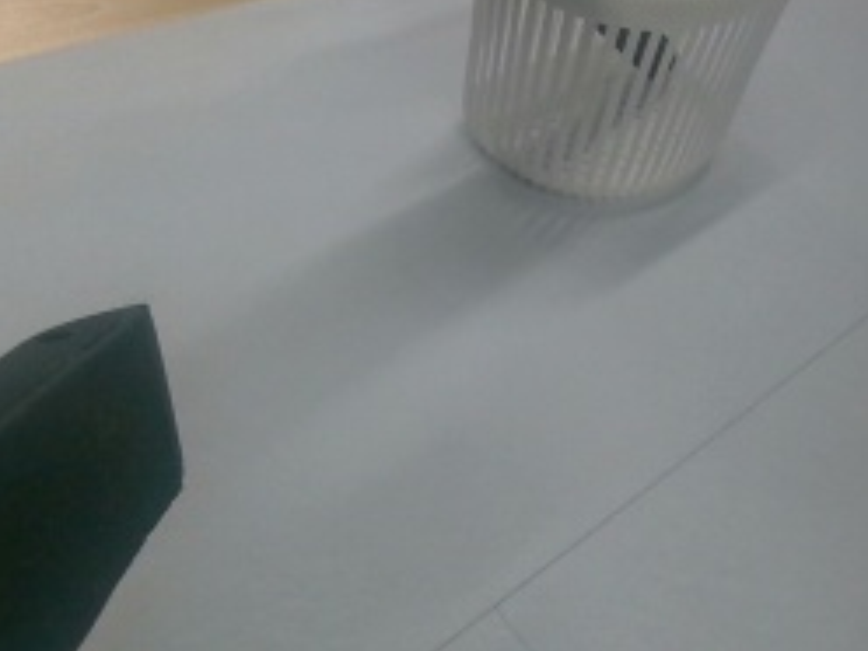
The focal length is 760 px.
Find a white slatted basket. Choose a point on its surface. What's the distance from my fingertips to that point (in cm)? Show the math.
Where the fingertips would meet: at (537, 370), depth: about 10.8 cm
White slatted basket: at (610, 61), depth: about 25.8 cm
Forward = object depth - fingertip depth = 25.8 - 10.8 = 15.0 cm
Right of the fingertips: about 3.2 cm
Down from the fingertips: about -11.2 cm
Distance = sqrt(forward^2 + right^2 + down^2) = sqrt(15.0^2 + 3.2^2 + (-11.2)^2) = 19.0 cm
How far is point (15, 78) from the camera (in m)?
0.304
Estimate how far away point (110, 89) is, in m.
0.310
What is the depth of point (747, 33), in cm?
26.9
